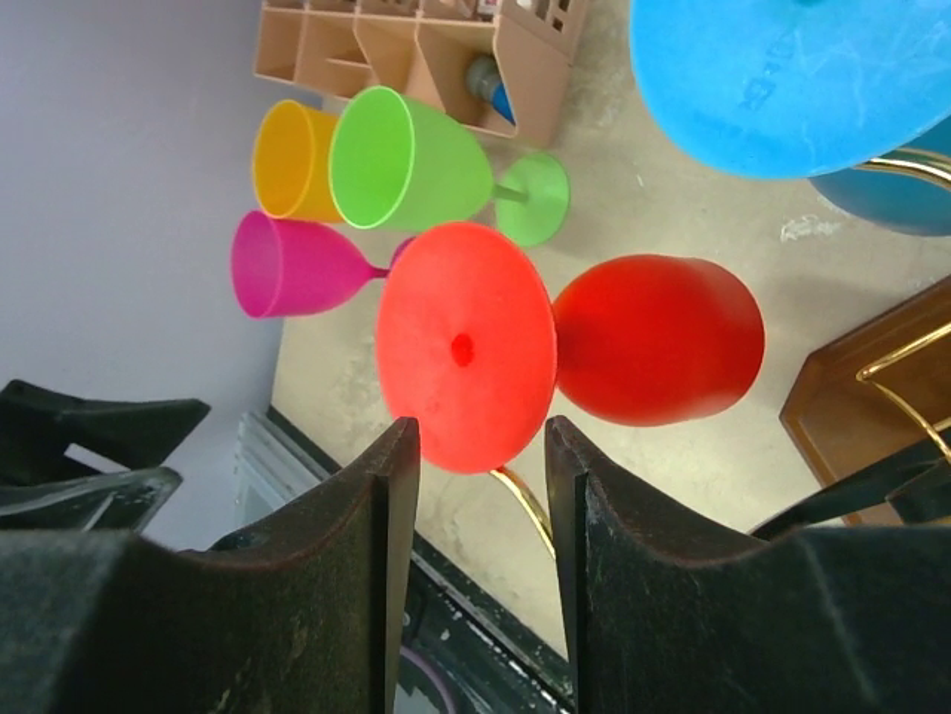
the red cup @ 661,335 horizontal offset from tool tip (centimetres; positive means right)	6.9
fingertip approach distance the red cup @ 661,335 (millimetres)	67
